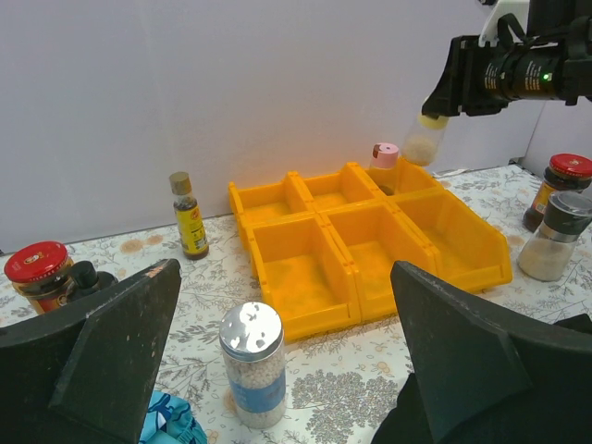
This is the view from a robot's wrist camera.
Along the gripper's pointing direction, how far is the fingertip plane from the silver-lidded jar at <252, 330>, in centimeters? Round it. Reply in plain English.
Around 5 cm forward.

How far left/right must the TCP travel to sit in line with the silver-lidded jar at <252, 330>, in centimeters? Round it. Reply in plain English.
Best guess: 3 cm left.

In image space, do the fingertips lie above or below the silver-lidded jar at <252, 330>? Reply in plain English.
The fingertips appear above the silver-lidded jar at <252, 330> in the frame.

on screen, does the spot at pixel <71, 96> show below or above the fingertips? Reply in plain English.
The spot at pixel <71, 96> appears above the fingertips in the photo.

